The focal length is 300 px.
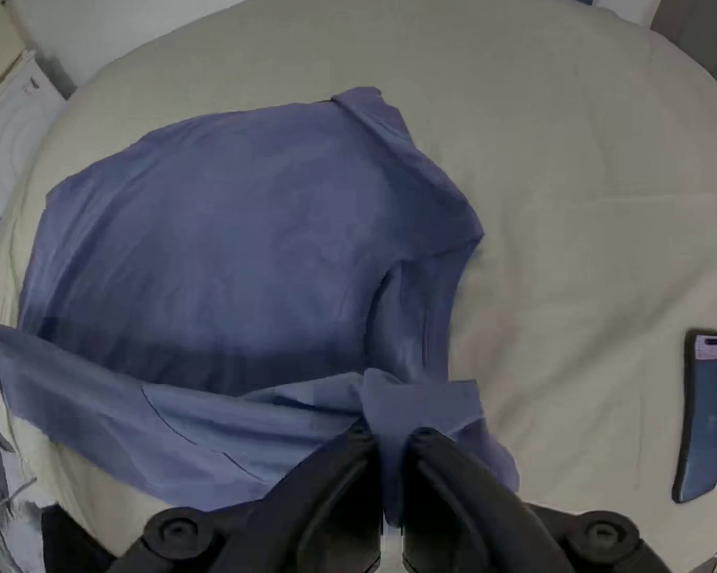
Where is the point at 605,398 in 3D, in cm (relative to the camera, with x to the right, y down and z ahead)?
(16.1, 7.7, 14.1)

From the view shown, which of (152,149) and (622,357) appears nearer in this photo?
(622,357)

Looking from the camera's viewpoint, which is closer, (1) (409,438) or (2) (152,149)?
(1) (409,438)

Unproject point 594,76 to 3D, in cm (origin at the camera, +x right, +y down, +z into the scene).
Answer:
(28.8, -27.2, 22.8)

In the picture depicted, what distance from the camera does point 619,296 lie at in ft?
0.518

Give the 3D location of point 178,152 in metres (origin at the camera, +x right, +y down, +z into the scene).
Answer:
(-0.193, -0.137, 0.256)

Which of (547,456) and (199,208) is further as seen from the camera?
(199,208)

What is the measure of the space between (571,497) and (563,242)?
18.1 cm

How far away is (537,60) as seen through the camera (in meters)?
0.248

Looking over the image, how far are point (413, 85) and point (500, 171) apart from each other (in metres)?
0.137

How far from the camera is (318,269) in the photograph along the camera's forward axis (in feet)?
0.644

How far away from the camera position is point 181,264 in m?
0.221

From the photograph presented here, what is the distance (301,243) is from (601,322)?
219mm

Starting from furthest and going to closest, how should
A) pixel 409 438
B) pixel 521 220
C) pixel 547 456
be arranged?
pixel 521 220 > pixel 547 456 > pixel 409 438

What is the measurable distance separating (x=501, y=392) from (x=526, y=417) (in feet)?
0.077

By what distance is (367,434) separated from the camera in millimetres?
88

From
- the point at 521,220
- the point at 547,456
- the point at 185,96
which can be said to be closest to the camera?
the point at 547,456

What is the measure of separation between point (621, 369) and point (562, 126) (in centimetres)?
22.4

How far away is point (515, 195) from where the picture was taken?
0.641ft

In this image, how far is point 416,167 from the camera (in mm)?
195

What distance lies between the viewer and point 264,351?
7.41 inches

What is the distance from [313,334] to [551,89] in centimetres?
34.2

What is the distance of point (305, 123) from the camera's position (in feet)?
0.742
